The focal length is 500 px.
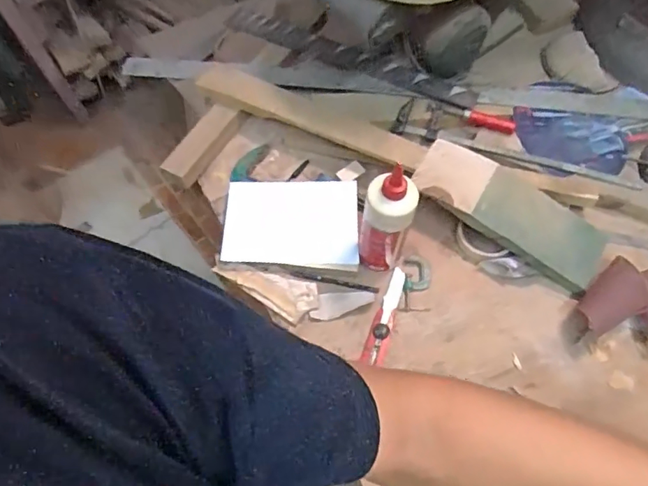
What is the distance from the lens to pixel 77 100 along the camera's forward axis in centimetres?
155.8

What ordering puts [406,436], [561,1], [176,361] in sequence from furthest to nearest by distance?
[561,1], [406,436], [176,361]

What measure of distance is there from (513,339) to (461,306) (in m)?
0.09

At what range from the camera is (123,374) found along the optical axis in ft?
0.62

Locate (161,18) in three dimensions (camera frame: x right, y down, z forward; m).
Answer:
(-0.480, -0.663, 1.462)

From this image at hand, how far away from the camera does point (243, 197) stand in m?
0.85

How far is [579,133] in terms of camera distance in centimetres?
86.9

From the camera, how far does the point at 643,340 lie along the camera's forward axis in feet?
2.39

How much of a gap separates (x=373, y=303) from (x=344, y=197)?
0.20 metres

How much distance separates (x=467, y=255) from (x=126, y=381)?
670 mm

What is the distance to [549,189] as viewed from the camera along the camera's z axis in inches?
31.77

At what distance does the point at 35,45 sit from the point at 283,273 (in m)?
1.16

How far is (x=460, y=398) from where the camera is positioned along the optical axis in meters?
0.31

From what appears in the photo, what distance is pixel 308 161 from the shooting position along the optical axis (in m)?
0.87

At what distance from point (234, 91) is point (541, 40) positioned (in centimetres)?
62.6

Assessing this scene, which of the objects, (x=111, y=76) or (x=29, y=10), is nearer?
(x=29, y=10)

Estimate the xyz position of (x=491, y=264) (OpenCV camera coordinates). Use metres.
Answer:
(0.258, 0.033, 0.778)

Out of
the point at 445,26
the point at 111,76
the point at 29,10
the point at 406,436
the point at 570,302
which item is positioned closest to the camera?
the point at 406,436

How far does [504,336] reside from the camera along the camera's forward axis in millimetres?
744

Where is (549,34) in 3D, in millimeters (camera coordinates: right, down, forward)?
(445, -411, 1003)

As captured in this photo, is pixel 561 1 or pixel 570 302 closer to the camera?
pixel 570 302

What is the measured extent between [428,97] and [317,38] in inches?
9.40

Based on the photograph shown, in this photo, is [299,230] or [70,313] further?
[299,230]
